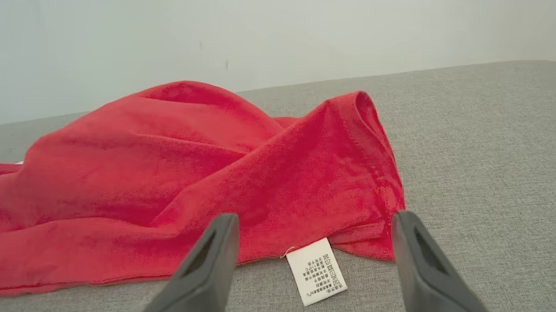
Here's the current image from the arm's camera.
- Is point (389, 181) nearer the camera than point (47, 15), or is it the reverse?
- point (389, 181)
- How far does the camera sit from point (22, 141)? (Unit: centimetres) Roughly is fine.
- approximately 43 cm
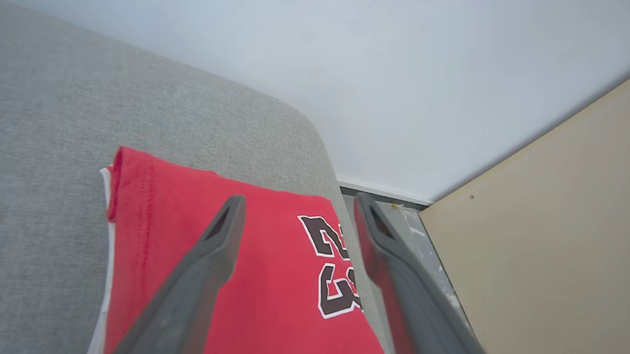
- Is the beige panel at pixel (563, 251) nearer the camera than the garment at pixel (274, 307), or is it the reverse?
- the garment
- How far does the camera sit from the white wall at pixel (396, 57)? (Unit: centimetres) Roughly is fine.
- approximately 53 cm
